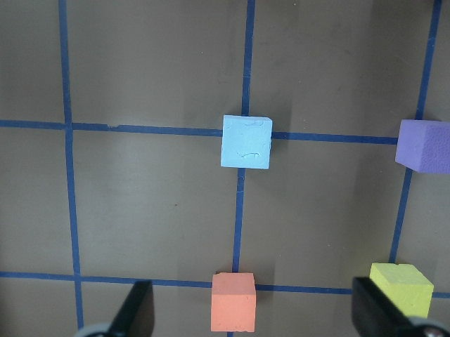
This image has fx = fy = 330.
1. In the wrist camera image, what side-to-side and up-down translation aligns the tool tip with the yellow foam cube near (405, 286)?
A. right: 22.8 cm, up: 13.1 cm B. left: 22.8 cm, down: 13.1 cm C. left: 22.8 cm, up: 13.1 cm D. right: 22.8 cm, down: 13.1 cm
D.
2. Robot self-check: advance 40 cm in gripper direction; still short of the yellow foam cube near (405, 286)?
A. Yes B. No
B.
